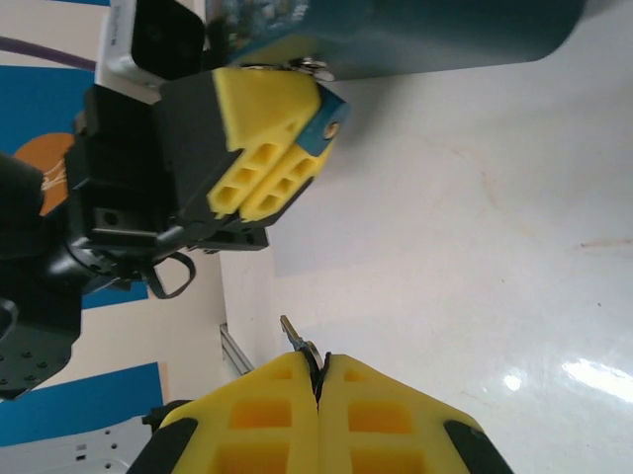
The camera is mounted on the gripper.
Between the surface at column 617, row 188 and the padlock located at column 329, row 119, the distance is 0.095 metres.
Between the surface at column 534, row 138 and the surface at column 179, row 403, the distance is 0.487 metres.
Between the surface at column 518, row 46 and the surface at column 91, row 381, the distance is 0.798 metres.
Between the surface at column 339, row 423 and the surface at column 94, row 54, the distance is 0.786 metres.
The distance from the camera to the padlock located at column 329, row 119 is 0.149 metres.
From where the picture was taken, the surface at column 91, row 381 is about 0.686 metres away.
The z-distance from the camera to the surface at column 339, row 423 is 0.063 metres.
